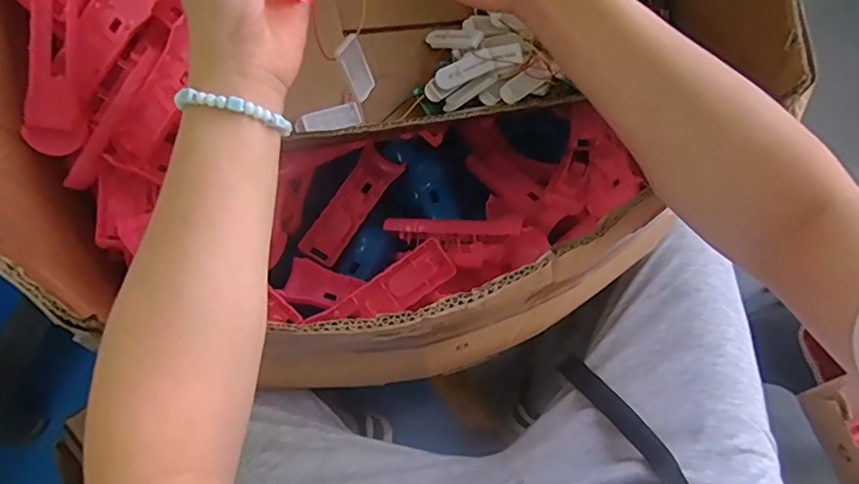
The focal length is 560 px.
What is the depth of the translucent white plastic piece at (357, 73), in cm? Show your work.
Edge pixels: (343, 40), (366, 99)
Actual size ≈ 4.7 cm
Apparent size = √((366 − 343)² + (99 − 40)²) = 63 px
Depth = focal length × actual size ÷ apparent size = 560 × 4.7 ÷ 63 = 41.8 cm
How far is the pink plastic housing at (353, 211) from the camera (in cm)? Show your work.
Edge pixels: (384, 157), (314, 259)
Actual size ≈ 13.9 cm
Apparent size = √((384 − 314)² + (259 − 157)²) = 124 px
Depth = focal length × actual size ÷ apparent size = 560 × 13.9 ÷ 124 = 62.8 cm
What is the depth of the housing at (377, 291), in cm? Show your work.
Edge pixels: (309, 323), (436, 240)
Actual size ≈ 14.3 cm
Apparent size = √((436 − 309)² + (323 − 240)²) = 152 px
Depth = focal length × actual size ÷ apparent size = 560 × 14.3 ÷ 152 = 52.7 cm
